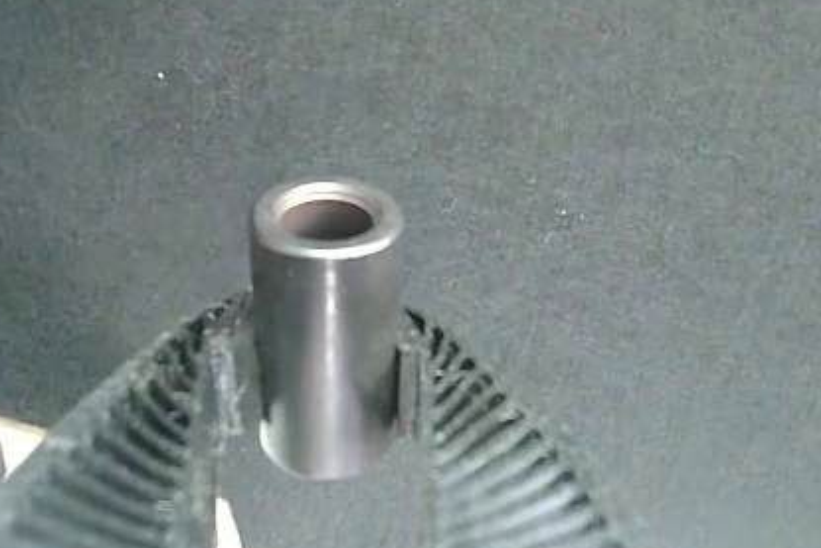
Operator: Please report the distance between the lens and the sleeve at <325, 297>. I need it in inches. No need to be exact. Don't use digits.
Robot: four inches
